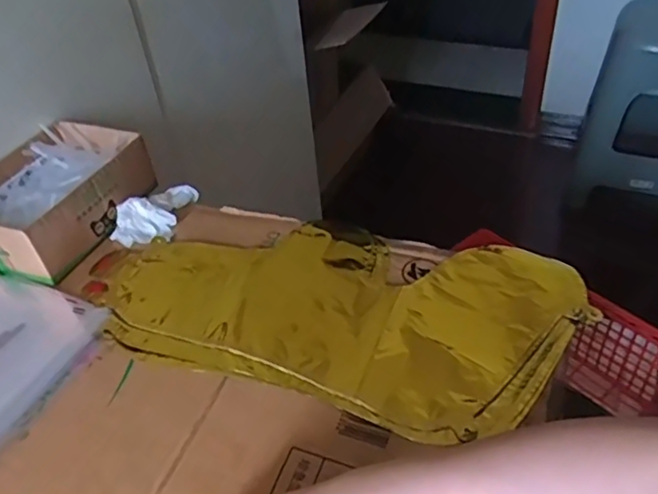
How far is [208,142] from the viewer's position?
150.5 cm

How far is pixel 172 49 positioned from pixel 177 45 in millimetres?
18

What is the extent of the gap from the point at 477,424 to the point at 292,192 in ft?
3.807

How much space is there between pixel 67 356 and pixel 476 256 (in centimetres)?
38.5

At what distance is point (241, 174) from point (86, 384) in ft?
3.536

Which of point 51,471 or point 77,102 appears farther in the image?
point 77,102

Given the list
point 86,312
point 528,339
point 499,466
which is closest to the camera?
point 499,466

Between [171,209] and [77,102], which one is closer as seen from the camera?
[171,209]

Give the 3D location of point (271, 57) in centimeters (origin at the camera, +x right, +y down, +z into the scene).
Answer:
(-12.9, -43.0, 137.0)

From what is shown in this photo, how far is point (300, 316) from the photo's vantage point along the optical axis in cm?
51.6

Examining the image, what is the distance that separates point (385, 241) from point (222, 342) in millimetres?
201

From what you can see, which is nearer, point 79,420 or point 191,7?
point 79,420

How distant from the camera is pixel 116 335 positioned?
53.8cm

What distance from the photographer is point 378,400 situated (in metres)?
0.465

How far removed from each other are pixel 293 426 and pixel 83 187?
1.089ft

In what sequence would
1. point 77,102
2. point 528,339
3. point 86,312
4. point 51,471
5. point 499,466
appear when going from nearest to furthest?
1. point 499,466
2. point 51,471
3. point 528,339
4. point 86,312
5. point 77,102

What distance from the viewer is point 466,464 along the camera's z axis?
343 millimetres

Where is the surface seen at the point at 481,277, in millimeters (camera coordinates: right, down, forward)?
(142, 28, 560)

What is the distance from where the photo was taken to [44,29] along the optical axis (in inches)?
28.20

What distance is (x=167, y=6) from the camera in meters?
1.336

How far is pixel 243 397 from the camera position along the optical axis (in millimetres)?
478

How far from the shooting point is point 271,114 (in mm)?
1456

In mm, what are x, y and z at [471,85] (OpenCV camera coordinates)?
(664, -753, 2815)
